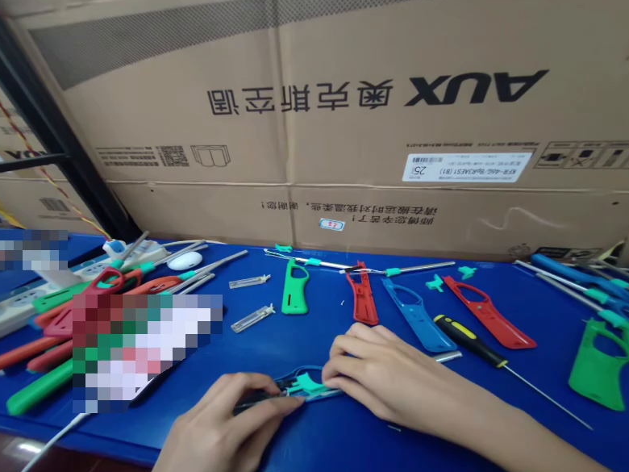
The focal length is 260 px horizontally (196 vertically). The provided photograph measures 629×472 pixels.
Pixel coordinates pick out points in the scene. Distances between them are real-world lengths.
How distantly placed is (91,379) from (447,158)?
541 millimetres

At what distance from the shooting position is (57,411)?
23.4 cm

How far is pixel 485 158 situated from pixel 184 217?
1.695 feet

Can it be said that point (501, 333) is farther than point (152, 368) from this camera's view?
Yes

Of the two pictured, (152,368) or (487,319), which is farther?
(487,319)

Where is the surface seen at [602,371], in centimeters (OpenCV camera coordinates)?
(30.3, 19.0, 27.9)

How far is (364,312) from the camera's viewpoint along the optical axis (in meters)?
0.342

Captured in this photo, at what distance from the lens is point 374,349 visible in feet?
0.676

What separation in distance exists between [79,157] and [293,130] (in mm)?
380

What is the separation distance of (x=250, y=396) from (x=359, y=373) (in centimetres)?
12.1

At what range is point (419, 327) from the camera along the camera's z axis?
1.070 feet

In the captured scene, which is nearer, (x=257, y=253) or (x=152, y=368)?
(x=152, y=368)

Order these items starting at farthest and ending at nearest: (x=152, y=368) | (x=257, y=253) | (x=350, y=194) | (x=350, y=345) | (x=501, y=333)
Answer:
(x=257, y=253) > (x=350, y=194) > (x=501, y=333) > (x=152, y=368) > (x=350, y=345)

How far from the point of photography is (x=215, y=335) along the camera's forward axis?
1.033ft

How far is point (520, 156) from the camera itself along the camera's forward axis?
35.0 centimetres

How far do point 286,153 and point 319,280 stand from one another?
262 mm

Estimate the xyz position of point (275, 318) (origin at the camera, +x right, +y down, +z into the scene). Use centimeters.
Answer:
(-5.4, 14.9, 33.9)

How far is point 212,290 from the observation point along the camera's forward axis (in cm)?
38.7

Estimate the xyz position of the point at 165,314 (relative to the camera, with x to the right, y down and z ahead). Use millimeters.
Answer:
(-186, 129, 303)

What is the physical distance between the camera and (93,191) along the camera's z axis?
0.472 metres

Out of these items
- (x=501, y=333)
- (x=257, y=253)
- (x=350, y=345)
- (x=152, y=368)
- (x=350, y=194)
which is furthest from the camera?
(x=257, y=253)

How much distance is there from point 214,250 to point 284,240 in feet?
0.484

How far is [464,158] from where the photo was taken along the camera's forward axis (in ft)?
1.174
